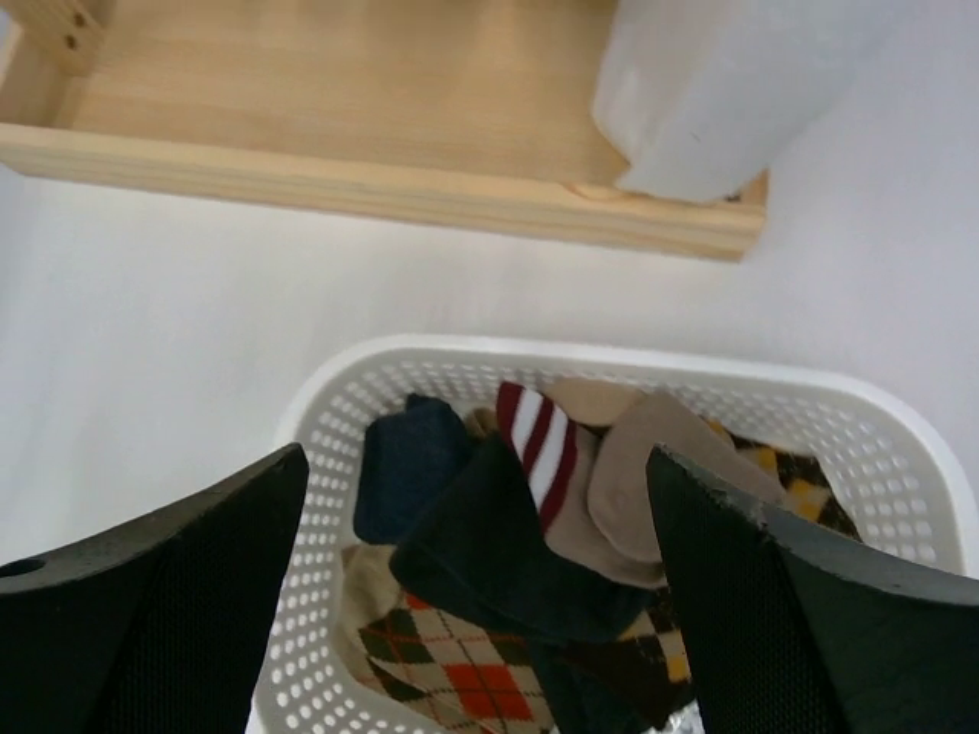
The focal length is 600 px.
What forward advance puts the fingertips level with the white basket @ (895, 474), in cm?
About 8.0 cm
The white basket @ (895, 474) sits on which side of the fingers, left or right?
Right
